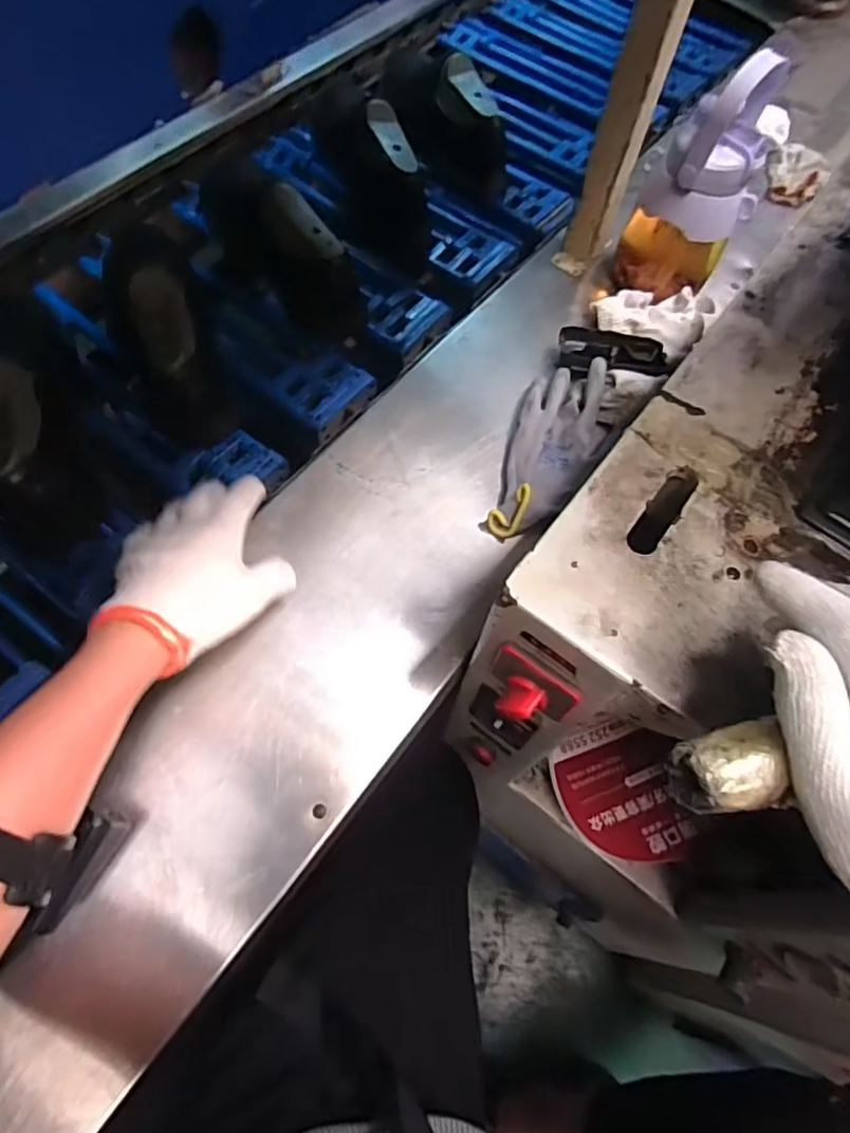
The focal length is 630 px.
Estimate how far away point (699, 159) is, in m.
0.60
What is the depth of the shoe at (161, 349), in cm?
61.3
